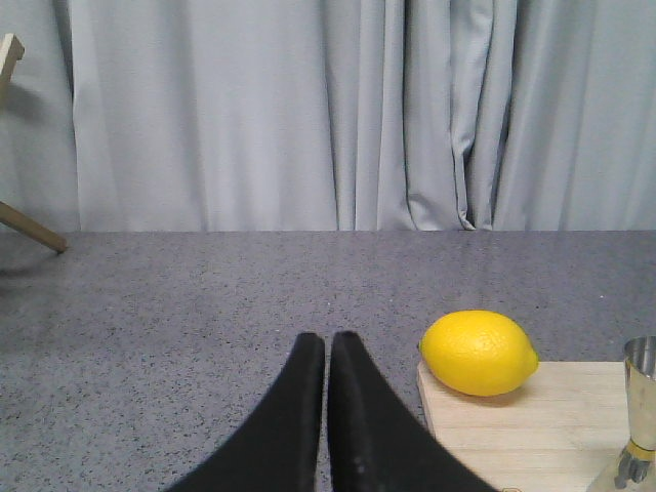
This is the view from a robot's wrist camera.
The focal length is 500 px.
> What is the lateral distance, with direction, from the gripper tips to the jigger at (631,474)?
18.6 centimetres right.
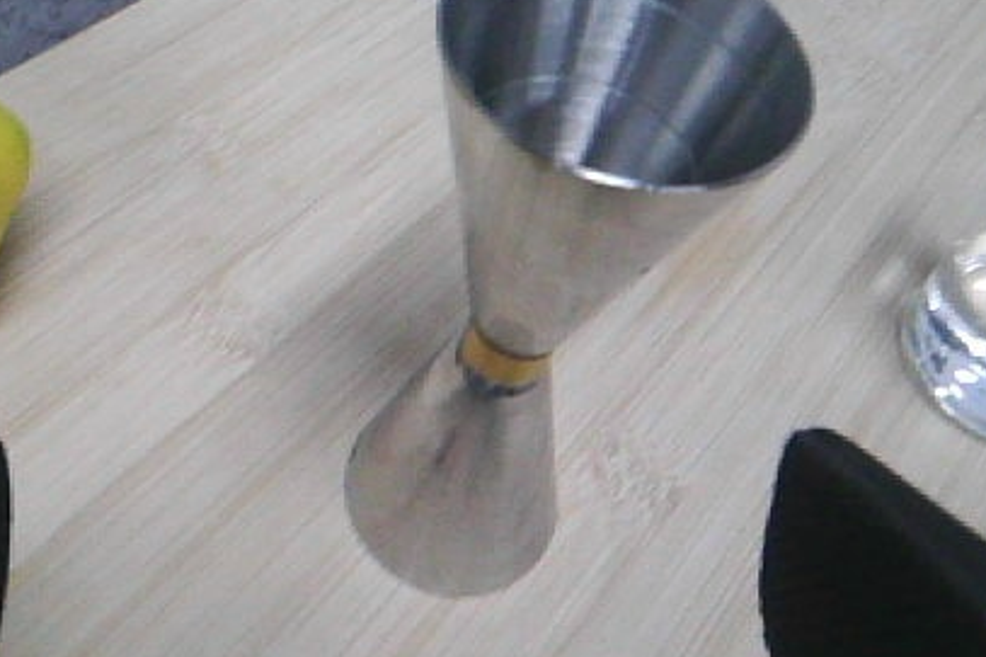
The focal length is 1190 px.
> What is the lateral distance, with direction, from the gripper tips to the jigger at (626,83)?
3.2 centimetres right.
